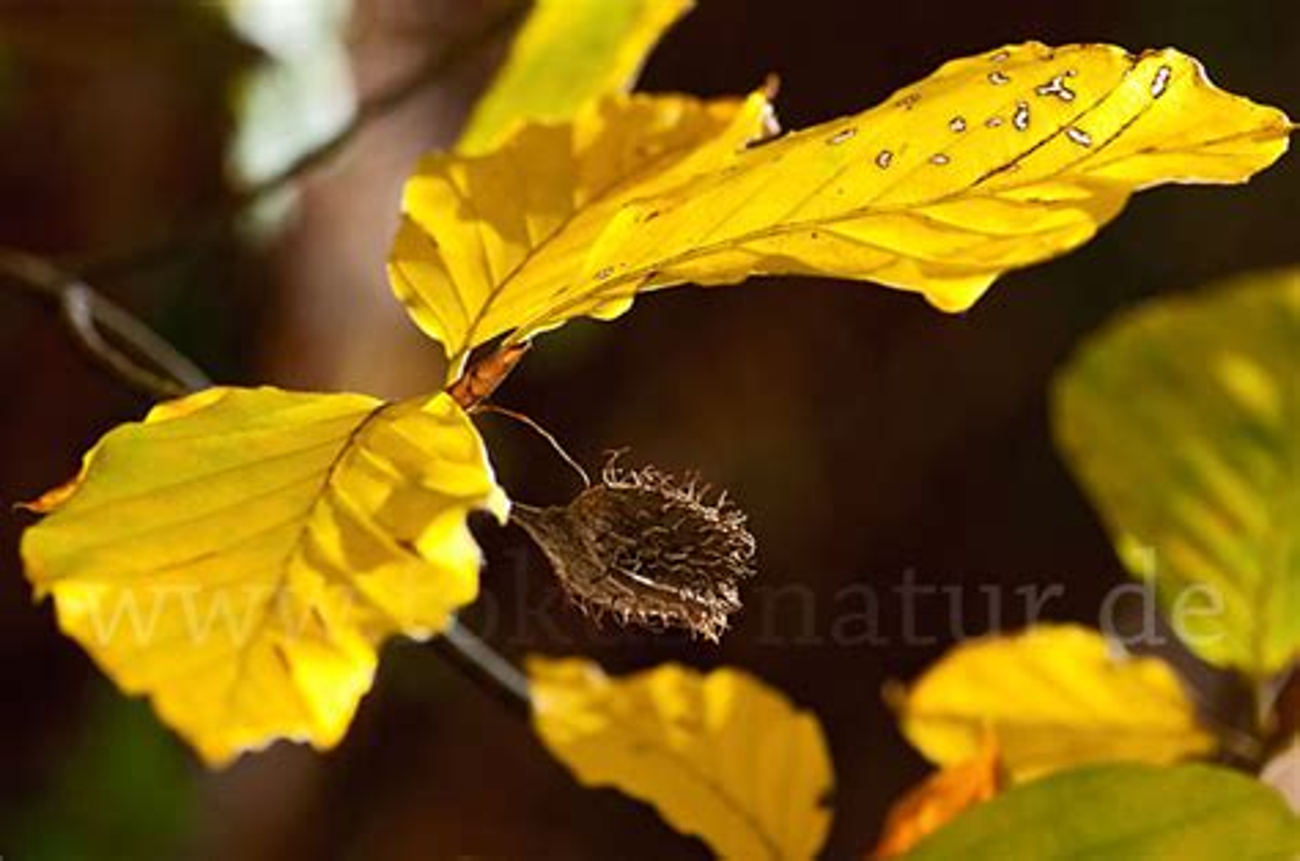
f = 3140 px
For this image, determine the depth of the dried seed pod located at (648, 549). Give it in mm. 291
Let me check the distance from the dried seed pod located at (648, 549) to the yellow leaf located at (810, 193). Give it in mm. 37
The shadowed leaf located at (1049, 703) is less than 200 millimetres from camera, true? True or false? False
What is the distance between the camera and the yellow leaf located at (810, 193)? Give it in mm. 280
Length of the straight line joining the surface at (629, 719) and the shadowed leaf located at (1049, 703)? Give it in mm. 64
